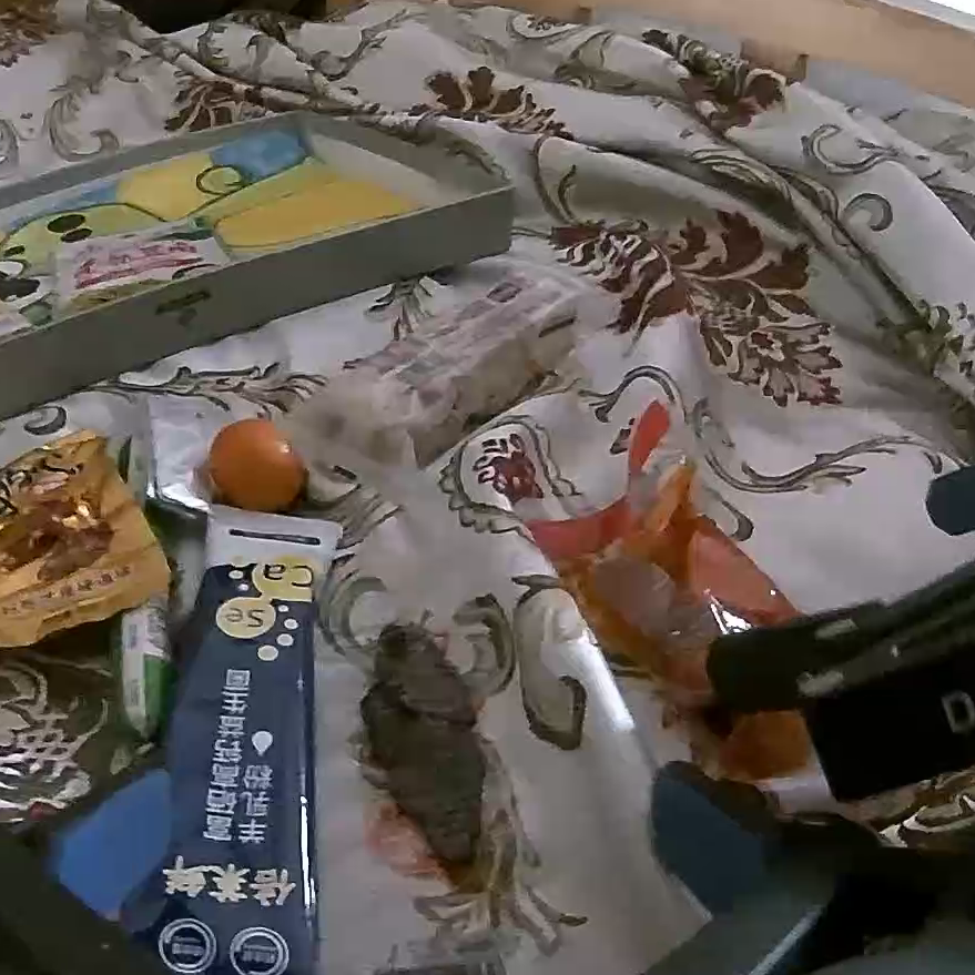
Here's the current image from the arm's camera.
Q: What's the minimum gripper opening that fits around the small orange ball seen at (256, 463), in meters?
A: about 0.035 m
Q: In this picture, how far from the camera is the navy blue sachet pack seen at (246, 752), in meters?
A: about 0.191 m
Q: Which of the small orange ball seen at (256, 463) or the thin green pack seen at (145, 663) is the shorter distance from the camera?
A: the thin green pack
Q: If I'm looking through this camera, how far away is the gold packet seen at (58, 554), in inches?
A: about 9.4 in
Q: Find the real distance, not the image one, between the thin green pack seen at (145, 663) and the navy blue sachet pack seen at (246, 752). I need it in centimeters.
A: about 4.1 cm
